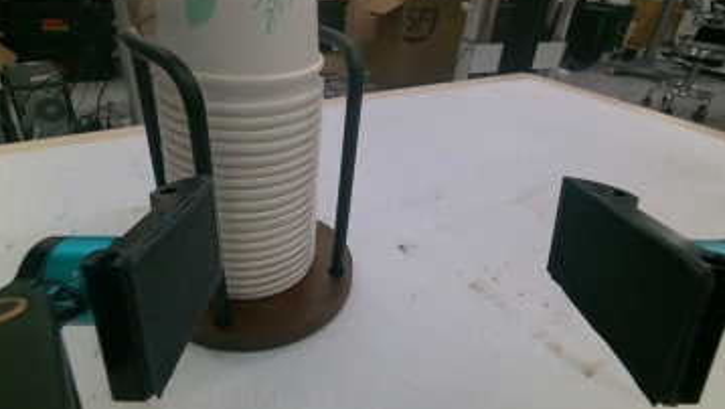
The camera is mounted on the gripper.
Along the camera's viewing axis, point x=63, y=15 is 2214 millimetres out.
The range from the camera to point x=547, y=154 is 442 millimetres.
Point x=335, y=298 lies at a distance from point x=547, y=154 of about 310 millimetres.
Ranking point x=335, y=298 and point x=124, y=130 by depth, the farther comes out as point x=124, y=130.
